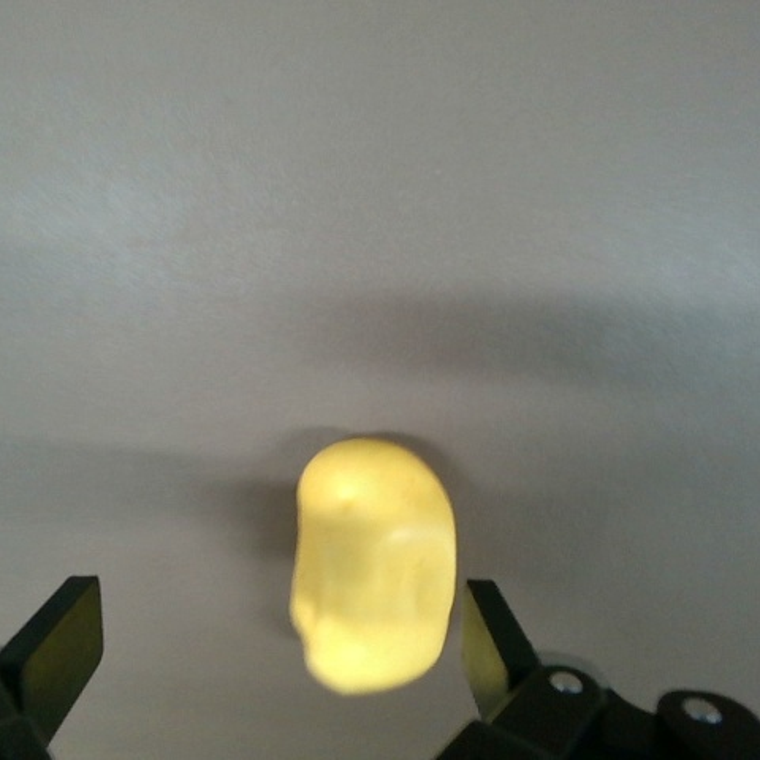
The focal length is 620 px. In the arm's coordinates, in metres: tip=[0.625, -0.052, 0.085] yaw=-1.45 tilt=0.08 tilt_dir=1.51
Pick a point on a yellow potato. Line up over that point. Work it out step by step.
Yellow potato: pixel (374, 573)
Where the gripper would land: (298, 570)
Gap right in the picture ≈ 0.025 m
Gap up in the picture ≈ 0.003 m
Picture right, in the arm's axes = (cos(yaw), sin(yaw)) = (cos(-1.45), sin(-1.45)) = (0.121, -0.993)
Picture up, in the arm's axes = (-sin(yaw), cos(yaw)) = (0.993, 0.121)
Move = gap right * picture right + gap up * picture up = 0.025 * (0.121, -0.993) + 0.003 * (0.993, 0.121) = (0.006, -0.024) m
Goal = tip + move = (0.625, -0.052) + (0.006, -0.024) = (0.631, -0.076) m
Distance to move = sqrt(0.006^2 + (-0.024)^2) = 0.025 m
Lined up already (within 0.02 m)? 0.025 >= 0.02, so no
